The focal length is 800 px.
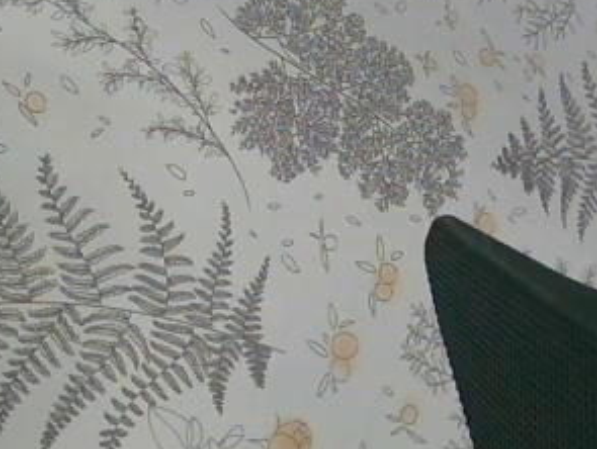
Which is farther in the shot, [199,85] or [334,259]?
[334,259]

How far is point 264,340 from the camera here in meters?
0.31

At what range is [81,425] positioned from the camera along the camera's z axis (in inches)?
10.71

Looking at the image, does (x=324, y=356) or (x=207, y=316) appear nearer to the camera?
(x=207, y=316)

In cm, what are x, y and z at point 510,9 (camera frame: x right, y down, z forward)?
(10.4, -10.6, 39.6)

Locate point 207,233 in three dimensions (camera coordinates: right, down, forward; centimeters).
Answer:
(-3.5, 0.3, 30.1)

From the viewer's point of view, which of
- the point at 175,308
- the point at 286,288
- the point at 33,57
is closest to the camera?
the point at 33,57

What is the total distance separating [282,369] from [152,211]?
0.08m

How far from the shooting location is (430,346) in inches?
13.96

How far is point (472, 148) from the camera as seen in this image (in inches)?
14.79

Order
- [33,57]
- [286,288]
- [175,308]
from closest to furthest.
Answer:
[33,57]
[175,308]
[286,288]

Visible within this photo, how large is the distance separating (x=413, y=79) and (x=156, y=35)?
0.12m

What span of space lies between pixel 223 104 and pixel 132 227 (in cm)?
6.2

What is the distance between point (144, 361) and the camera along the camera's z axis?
0.28 m

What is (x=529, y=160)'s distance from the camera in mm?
395

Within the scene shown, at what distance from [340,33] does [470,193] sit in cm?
9.5

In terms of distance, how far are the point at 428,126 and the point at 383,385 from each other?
114 mm

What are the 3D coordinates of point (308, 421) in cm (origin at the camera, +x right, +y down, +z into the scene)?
(0.3, 7.6, 32.0)

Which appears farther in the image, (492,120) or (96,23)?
(492,120)

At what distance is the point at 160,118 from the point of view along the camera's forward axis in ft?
0.96

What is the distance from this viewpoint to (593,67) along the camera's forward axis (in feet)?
1.39

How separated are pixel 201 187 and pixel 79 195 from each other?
0.157 ft

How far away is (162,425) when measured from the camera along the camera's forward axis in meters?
0.29
